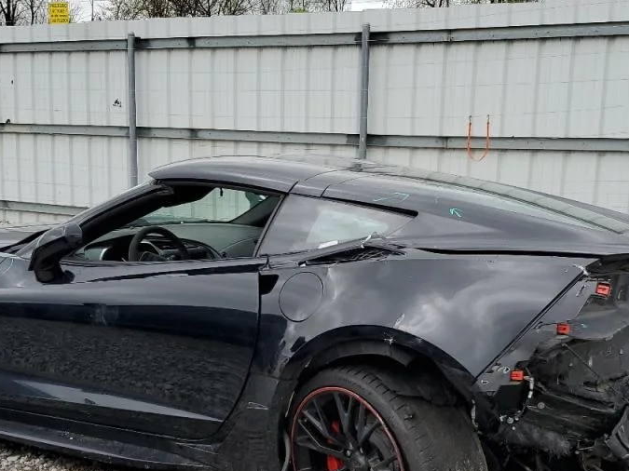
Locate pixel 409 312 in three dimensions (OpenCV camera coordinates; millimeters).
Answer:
(316, 255, 2835)

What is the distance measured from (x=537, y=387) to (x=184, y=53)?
29.0ft

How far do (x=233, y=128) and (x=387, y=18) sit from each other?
2402 mm

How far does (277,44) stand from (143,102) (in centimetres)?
214

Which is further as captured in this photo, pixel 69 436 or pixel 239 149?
pixel 239 149

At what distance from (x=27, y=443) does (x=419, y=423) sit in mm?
1928

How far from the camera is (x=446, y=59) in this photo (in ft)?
29.3

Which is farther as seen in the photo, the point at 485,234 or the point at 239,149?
the point at 239,149

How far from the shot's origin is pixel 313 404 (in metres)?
3.05

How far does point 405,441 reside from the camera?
2.79 m

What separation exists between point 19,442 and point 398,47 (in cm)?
646

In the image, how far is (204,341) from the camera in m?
3.29

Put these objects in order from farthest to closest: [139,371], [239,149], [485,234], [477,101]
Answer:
[239,149] → [477,101] → [139,371] → [485,234]

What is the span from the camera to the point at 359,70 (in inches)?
371

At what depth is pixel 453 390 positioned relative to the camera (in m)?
2.85

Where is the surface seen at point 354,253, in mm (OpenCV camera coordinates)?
(144, 66, 3075)

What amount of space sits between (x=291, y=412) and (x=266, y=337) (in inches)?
11.4

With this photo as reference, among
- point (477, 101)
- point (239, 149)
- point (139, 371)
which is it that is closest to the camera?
point (139, 371)

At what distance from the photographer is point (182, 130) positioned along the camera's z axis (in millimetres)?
10881

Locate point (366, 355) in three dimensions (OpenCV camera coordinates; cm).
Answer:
(18, 41, 295)

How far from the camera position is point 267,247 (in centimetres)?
330

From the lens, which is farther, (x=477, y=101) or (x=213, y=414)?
(x=477, y=101)

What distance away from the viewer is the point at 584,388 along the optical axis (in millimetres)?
2787
